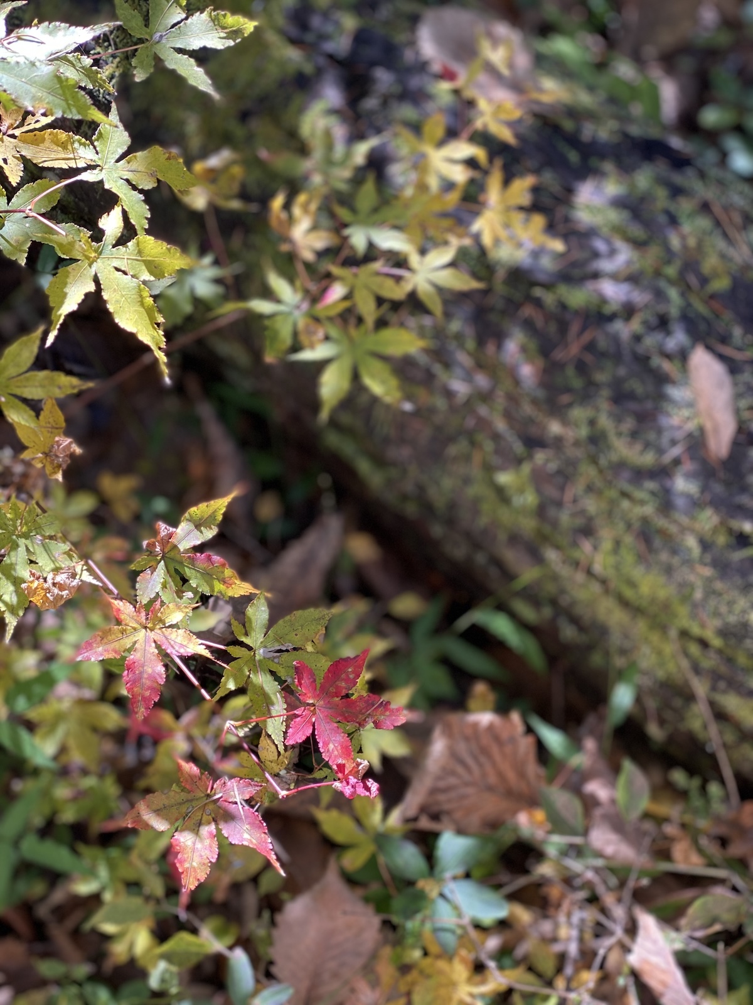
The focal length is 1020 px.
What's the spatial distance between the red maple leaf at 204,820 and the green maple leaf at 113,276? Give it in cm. It's about 18.4 centimetres.
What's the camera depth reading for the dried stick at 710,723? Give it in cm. The camera is 50.8 centimetres from the dried stick at 710,723.
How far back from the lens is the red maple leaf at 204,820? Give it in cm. About 34.0 centimetres.
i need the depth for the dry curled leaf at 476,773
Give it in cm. About 49.9 centimetres from the camera.
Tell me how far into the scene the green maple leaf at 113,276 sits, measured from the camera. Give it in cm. Somewhere near 34.3 centimetres.
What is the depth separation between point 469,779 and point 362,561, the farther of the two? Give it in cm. That's about 15.6 centimetres.
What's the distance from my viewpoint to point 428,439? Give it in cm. Approximately 54.2 centimetres.
